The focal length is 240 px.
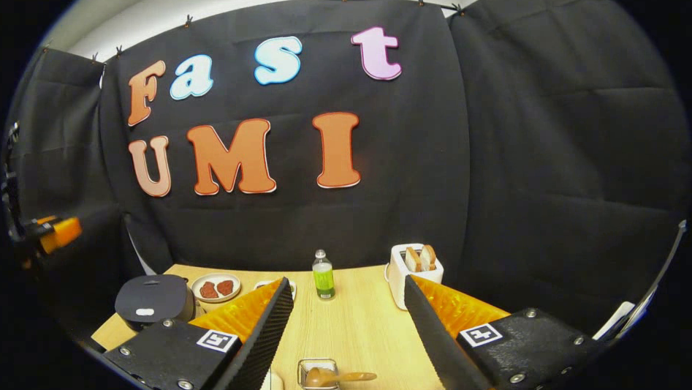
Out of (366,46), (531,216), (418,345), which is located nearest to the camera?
(418,345)

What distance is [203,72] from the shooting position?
66.4 centimetres

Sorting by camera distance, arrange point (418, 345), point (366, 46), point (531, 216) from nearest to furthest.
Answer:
1. point (418, 345)
2. point (531, 216)
3. point (366, 46)

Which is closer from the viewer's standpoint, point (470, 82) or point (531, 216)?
point (531, 216)

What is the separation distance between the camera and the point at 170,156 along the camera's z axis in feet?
2.417

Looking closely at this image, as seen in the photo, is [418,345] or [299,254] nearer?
[418,345]

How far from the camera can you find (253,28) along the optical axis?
638 mm

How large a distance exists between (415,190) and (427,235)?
8.64 inches

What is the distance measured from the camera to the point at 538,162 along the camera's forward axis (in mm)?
539

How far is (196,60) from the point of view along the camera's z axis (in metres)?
0.644

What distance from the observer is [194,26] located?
1.943 feet

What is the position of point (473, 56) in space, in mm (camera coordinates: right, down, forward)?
(538, -634, 698)

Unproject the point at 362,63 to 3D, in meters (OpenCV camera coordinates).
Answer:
(0.060, -0.537, 0.721)

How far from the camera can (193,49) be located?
62.6cm

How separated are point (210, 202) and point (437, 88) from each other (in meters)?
1.012

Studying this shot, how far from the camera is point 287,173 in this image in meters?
0.788

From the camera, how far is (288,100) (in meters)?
0.729

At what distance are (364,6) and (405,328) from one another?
4.133 feet

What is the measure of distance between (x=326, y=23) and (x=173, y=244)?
49.49 inches

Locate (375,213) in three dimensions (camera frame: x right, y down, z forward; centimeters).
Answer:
(10.7, 7.7, 84.8)

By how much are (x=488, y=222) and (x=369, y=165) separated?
51.9cm

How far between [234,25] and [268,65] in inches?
11.84

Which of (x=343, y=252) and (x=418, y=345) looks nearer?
(x=418, y=345)
